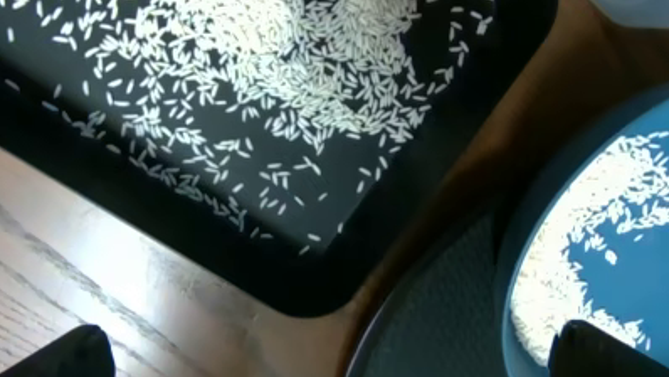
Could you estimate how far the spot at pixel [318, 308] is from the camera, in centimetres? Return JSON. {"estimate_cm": 25.4}
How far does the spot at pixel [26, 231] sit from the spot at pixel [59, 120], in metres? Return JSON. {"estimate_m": 0.057}
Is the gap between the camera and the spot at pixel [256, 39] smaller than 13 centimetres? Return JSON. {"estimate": false}
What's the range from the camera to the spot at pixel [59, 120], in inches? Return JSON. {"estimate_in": 9.9}
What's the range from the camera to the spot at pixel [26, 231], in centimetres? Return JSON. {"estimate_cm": 26.2}
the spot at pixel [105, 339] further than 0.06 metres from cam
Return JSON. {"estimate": true}
